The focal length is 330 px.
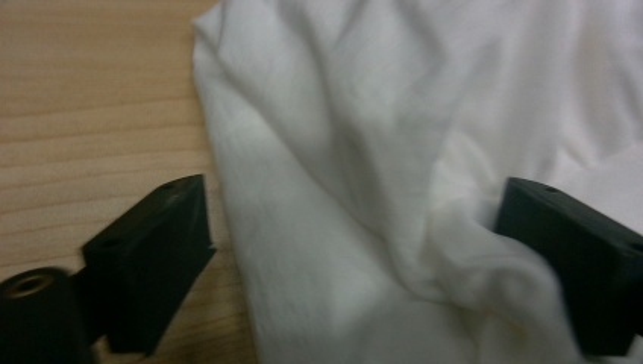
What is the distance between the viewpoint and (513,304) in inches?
3.14

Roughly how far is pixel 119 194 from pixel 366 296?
3.51 inches

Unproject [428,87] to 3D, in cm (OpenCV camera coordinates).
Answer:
(4.3, -3.9, 13.3)

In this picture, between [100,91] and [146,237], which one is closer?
[146,237]

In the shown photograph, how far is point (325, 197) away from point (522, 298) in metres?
0.059

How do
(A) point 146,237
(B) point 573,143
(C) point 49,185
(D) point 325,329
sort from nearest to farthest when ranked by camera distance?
1. (A) point 146,237
2. (D) point 325,329
3. (C) point 49,185
4. (B) point 573,143

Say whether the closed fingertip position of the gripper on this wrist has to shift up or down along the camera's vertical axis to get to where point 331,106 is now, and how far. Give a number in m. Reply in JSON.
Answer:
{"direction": "up", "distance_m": 0.035}

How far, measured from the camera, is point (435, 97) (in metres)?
0.132

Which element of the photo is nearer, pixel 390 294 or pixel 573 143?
pixel 390 294

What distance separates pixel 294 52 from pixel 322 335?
109mm

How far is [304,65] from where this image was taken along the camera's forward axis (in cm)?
13.3

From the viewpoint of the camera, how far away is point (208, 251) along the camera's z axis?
91 mm

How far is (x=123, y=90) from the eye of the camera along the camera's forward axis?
0.134 metres

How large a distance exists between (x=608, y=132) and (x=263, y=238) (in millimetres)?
172

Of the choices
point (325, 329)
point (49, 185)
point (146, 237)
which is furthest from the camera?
point (49, 185)

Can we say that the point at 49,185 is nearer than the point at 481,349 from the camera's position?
No

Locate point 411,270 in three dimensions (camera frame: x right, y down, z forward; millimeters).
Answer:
(26, 25, 94)

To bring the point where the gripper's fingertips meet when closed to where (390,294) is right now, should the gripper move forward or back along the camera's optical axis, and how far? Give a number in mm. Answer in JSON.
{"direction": "back", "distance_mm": 22}

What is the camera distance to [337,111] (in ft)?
0.387

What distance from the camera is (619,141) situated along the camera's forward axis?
15.5 centimetres

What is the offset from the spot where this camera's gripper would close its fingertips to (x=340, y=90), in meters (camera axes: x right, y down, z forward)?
(-0.003, -0.042, 0.009)

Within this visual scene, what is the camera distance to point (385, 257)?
97mm

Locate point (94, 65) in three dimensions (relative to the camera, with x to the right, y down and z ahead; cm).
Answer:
(-9.6, -4.9, 13.8)

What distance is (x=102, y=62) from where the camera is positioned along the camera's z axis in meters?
0.139

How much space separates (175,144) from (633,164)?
19.6cm

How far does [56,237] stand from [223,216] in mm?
54

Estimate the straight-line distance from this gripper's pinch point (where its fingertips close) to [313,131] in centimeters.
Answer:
2.8
